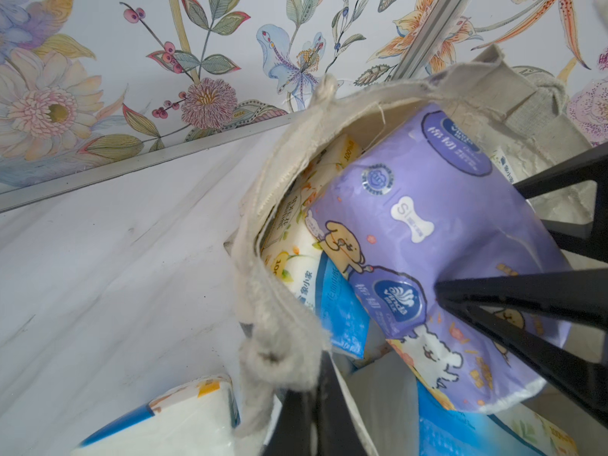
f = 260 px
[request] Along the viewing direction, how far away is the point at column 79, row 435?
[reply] 0.254 m
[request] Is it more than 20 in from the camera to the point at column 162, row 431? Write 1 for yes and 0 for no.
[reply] 0
